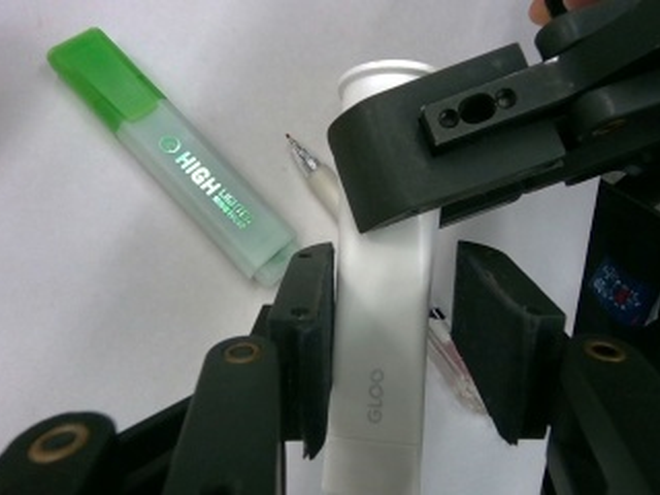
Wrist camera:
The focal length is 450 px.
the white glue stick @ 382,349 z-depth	8.8 centimeters.
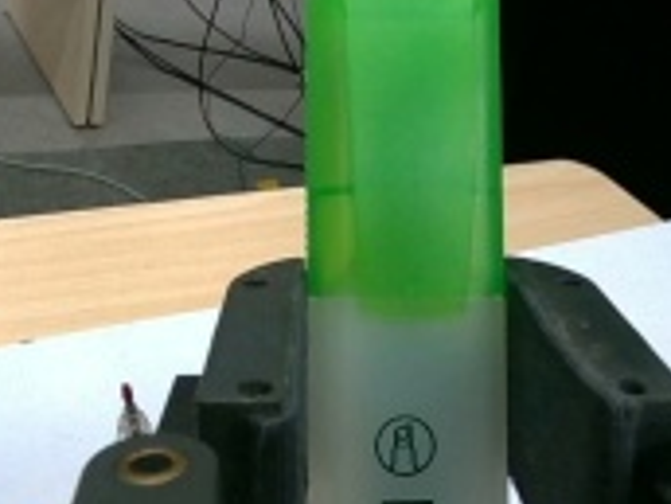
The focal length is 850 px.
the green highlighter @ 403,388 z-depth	8.4 centimeters.
